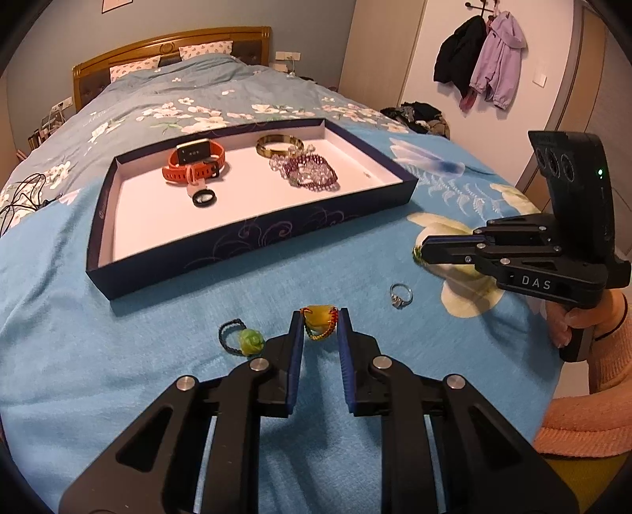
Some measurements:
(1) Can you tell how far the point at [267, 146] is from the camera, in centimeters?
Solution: 29.2 centimeters
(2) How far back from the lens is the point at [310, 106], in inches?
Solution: 31.6 inches
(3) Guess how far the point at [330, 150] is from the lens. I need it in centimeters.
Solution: 30.8 centimeters
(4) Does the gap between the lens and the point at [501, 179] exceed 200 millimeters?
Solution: yes
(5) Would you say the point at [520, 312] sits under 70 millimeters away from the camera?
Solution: no
